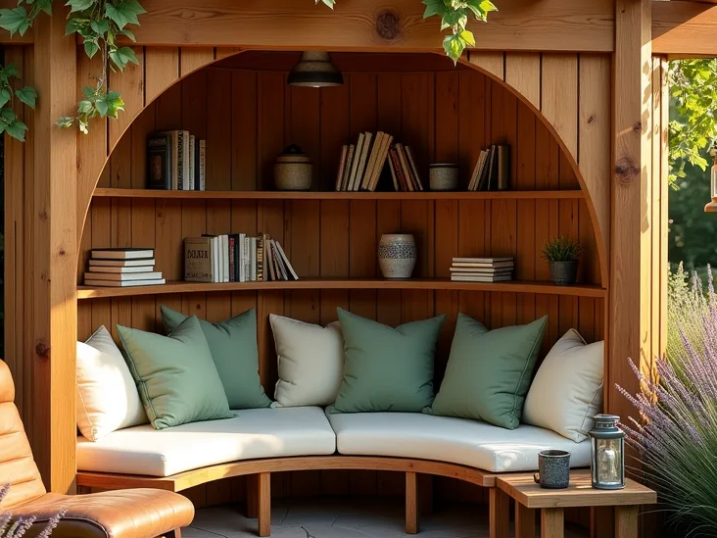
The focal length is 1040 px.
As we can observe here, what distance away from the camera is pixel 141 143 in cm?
572

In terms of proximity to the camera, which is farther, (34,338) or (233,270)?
(233,270)

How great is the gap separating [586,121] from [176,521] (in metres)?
2.54

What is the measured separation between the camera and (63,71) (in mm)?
4399

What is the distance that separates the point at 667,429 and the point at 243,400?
2.23m

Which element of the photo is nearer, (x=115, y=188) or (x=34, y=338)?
(x=34, y=338)

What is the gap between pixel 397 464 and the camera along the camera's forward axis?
5.06 m

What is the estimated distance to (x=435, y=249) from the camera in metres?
6.25

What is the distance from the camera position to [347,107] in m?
6.31

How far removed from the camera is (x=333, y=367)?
5.86 m

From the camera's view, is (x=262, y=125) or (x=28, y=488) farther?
(x=262, y=125)

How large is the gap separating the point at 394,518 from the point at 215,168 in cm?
223

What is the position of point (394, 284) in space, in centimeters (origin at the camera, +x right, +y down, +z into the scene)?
(20, 9, 590)

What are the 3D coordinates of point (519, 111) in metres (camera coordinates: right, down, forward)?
(0.90, -0.88, 5.86)

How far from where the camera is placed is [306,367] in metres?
5.83

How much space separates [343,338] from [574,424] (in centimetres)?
149

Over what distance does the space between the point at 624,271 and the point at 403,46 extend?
1434mm

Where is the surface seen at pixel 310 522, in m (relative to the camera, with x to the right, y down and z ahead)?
(-0.25, 1.31, 5.37)

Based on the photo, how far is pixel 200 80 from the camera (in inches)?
236

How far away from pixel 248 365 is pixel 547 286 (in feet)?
5.48

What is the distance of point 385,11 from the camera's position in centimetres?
459
